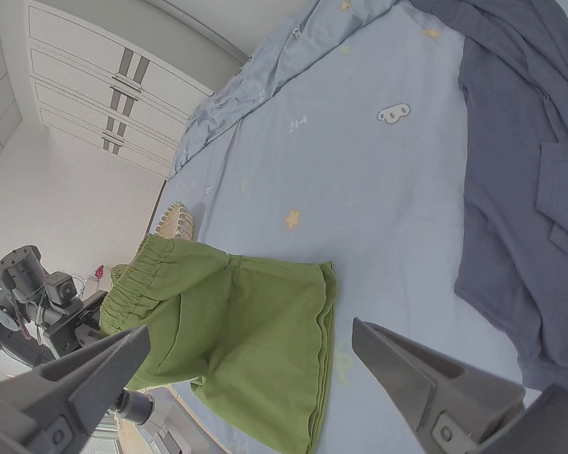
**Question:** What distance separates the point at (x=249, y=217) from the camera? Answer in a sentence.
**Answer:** The point at (x=249, y=217) lies at roughly 48.2 cm from the camera.

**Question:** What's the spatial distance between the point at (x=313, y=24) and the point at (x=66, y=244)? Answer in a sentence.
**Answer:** Taking depth into account, the point at (x=313, y=24) and the point at (x=66, y=244) are 361.7 cm apart.

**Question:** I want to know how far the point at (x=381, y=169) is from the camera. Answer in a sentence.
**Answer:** The point at (x=381, y=169) appears at a camera distance of 29.4 cm.

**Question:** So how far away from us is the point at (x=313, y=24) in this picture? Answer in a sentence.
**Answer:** The point at (x=313, y=24) appears at a camera distance of 49.3 cm.

